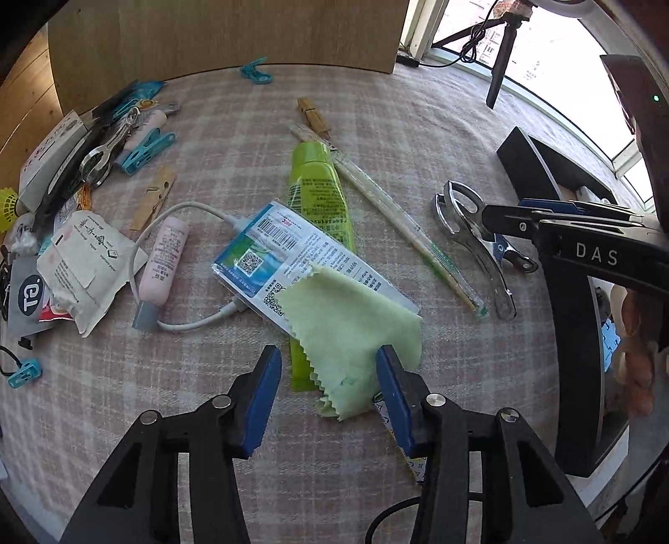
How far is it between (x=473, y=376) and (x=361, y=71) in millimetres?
357

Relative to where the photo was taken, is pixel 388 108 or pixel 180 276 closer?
pixel 180 276

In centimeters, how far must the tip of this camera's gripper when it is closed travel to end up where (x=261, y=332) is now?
4.0

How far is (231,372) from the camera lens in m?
0.13

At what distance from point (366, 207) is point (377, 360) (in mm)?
107

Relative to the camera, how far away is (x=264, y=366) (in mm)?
96

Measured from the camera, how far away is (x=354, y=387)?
118 mm

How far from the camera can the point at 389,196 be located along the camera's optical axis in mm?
172

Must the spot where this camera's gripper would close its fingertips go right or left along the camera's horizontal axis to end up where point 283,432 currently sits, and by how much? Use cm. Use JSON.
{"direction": "left", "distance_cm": 2.6}

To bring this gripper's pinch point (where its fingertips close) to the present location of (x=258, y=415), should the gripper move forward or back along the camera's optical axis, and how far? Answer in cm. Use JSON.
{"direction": "back", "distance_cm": 5.2}

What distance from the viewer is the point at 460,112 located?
244 mm

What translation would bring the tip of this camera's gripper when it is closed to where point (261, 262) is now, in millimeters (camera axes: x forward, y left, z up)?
(2, 36, 46)

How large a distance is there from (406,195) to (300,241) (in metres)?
0.10

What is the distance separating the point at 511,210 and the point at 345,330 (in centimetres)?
12.4

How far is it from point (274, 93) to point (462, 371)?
0.30 metres

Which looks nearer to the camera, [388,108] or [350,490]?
[350,490]

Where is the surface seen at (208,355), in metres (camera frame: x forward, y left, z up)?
(0.131, 0.070, -0.040)

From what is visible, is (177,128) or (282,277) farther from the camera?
(177,128)

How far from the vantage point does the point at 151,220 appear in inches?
5.79

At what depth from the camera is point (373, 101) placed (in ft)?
0.72

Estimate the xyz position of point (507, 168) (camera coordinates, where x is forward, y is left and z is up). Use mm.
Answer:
(214, -196, 129)

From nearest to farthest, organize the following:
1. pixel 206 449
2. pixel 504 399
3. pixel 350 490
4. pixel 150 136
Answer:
pixel 206 449 < pixel 350 490 < pixel 504 399 < pixel 150 136

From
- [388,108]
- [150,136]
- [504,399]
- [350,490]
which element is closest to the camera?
[350,490]

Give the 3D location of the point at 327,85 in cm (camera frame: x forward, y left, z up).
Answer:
(22.3, 0.4, 22.1)

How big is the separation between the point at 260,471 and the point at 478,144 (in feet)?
1.14

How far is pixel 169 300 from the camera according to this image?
0.14 metres

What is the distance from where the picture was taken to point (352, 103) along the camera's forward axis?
0.21 metres
